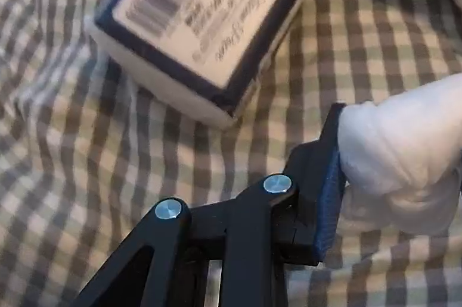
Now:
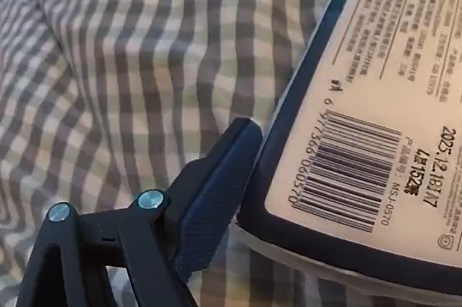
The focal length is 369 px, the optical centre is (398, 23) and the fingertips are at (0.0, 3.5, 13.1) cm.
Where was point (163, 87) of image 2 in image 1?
out of view
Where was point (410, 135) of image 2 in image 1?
out of view
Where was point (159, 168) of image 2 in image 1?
[68, 28]
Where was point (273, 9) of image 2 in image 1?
out of view
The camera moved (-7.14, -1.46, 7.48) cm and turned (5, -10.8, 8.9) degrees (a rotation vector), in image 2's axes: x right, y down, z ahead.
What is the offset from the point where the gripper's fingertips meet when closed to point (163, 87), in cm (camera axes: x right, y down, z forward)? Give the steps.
In image 1: out of view, so can't triangulate
Depth by eye ≈ 14.2 cm
Right of the camera ≈ -10.8 cm
Down from the camera ≈ 2.9 cm
From the fingertips = (right, down, depth) − fingertips = (-10.8, 2.9, 14.2) − (0.0, 3.5, 13.1) = (-10.8, -0.6, 1.1) cm
Is that point where the fingertips would close? no
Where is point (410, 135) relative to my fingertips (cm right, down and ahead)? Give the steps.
In image 1: out of view, so can't triangulate
Depth by eye ≈ 9.7 cm
Right of the camera ≈ 0.3 cm
Down from the camera ≈ 3.1 cm
From the fingertips = (right, down, depth) − fingertips = (0.3, 3.1, 9.7) − (0.0, 3.5, 13.1) = (0.3, -0.4, -3.4) cm
Is that point where the fingertips would close? maybe
